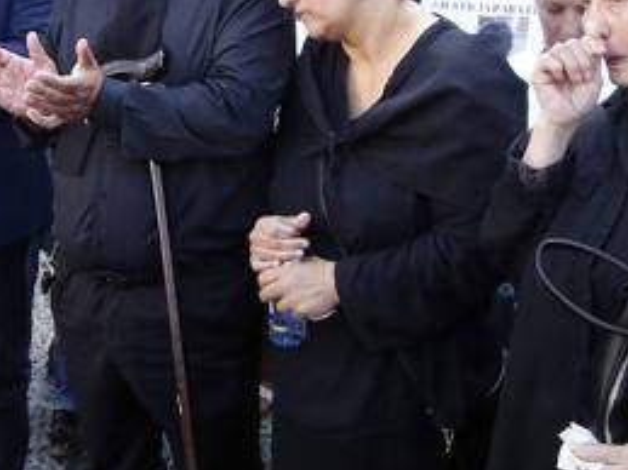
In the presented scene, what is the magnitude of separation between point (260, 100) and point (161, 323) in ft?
1.83

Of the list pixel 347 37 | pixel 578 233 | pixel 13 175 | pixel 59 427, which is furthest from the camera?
pixel 59 427

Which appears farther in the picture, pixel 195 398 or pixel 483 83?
pixel 195 398

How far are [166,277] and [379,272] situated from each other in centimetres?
52

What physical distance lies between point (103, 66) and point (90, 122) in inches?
6.1

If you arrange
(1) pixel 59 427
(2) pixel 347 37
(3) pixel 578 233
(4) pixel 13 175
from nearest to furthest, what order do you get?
(3) pixel 578 233
(2) pixel 347 37
(4) pixel 13 175
(1) pixel 59 427

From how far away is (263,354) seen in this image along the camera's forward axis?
2776mm

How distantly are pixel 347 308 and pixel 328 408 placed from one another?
0.75 ft

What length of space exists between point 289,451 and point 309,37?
885 millimetres

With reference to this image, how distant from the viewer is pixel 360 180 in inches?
86.4

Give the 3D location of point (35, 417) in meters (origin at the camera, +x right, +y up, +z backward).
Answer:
(-1.07, -0.71, -4.11)

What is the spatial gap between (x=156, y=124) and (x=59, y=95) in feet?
0.70

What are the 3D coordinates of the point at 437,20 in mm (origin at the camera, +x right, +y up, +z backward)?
(251, 442, -2271)

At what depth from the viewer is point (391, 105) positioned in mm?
2109

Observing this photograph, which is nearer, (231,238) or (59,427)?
(231,238)

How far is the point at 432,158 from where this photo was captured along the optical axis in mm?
2120

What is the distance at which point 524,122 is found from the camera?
2198 mm

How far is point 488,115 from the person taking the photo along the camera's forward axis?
6.97 ft

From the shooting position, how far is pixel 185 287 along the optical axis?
2477mm

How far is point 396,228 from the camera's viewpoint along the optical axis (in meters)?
2.17

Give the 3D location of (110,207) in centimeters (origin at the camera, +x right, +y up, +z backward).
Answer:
(-46, 6, -243)

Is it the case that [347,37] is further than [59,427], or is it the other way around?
[59,427]

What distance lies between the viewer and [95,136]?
8.14 ft
